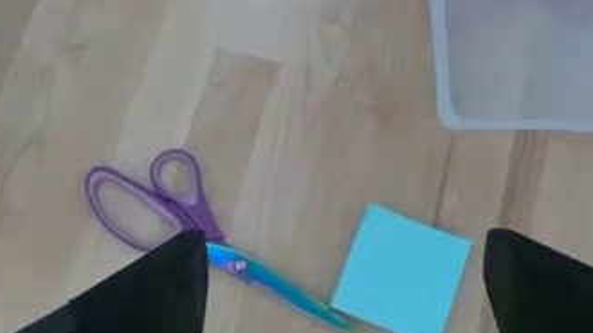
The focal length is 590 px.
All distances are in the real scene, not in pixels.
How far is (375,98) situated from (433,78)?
0.05m

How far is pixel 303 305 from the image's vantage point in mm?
396

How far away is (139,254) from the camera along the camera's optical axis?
40.2 cm

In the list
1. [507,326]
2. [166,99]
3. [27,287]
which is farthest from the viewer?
[166,99]

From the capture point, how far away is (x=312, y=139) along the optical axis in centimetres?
43.0

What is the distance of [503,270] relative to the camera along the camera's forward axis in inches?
3.89

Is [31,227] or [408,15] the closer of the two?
[31,227]

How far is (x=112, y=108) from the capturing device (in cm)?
42.4

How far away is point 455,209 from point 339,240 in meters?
0.09

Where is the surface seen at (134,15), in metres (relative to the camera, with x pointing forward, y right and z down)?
(0.442, -0.124, -0.116)

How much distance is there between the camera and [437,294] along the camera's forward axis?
0.40 meters

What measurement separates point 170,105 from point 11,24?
0.14 metres

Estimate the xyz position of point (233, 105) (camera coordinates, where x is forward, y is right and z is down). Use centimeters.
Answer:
(43.2, -4.7, -4.5)

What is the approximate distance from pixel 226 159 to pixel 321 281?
0.11 metres

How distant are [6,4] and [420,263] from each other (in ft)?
1.18

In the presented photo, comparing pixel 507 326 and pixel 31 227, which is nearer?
pixel 507 326

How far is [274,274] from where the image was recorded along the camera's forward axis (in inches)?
15.65

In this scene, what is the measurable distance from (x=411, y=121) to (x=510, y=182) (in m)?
0.09

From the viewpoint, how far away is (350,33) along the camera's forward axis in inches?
17.81

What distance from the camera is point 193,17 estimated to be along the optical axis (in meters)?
0.45

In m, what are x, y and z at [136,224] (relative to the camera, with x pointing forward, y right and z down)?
(0.406, -0.112, 0.040)

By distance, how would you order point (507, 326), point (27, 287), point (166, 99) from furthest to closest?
1. point (166, 99)
2. point (27, 287)
3. point (507, 326)

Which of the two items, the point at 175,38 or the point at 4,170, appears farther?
the point at 175,38
